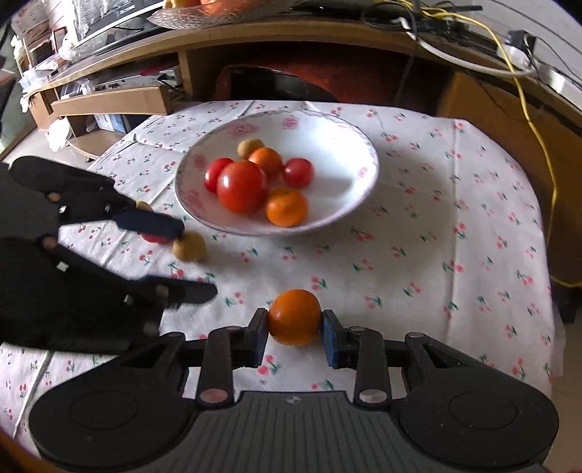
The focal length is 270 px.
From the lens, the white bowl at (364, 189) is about 0.200 m away.
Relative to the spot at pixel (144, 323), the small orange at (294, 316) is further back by 0.027 m.
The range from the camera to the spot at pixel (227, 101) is 0.373 m.
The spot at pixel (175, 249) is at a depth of 0.193 m.
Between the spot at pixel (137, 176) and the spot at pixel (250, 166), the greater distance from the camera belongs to the spot at pixel (137, 176).
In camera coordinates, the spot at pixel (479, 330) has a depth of 0.156 m.
